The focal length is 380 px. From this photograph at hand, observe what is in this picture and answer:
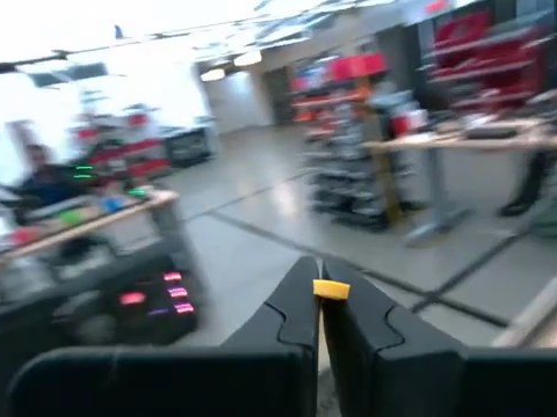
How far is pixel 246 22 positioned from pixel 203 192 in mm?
2182

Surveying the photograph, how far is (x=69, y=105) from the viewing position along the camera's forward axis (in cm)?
406.3

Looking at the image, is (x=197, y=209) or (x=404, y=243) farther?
(x=197, y=209)

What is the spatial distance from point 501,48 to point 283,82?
100.65 inches

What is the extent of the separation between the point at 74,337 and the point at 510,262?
8.440ft

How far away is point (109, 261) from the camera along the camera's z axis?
8.230 ft

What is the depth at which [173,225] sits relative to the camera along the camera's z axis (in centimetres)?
269.1

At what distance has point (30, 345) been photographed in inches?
70.89

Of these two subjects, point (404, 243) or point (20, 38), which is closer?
point (404, 243)

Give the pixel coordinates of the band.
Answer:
(332, 289)

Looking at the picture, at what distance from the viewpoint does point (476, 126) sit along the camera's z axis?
87.98 inches

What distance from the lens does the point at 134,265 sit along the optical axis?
2397mm

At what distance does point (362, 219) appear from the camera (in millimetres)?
3174

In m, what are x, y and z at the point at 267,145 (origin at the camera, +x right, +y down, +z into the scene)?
(-0.143, -0.833, 4.978)

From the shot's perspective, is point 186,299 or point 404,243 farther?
point 404,243

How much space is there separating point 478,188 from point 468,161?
33.69 inches

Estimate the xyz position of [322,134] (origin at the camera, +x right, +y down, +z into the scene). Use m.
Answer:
(0.397, -0.668, 3.416)

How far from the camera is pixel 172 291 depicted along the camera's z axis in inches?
94.62
